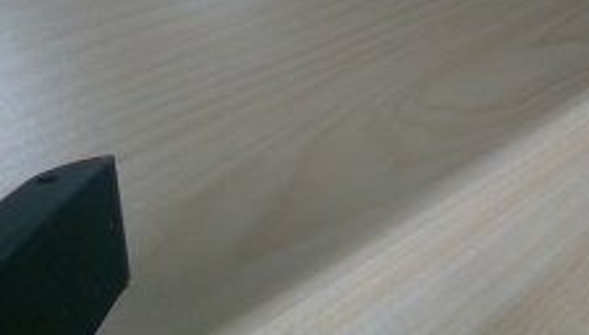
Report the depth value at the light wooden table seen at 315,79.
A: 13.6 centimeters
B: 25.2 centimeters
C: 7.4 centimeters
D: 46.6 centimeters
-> B
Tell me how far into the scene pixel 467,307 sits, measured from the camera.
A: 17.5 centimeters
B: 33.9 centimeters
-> A
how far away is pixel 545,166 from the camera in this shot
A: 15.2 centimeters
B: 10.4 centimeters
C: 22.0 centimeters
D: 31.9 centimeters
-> C
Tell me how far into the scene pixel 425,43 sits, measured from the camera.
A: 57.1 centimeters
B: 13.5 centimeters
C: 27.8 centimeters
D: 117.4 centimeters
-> C
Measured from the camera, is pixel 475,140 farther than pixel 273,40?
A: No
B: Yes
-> A
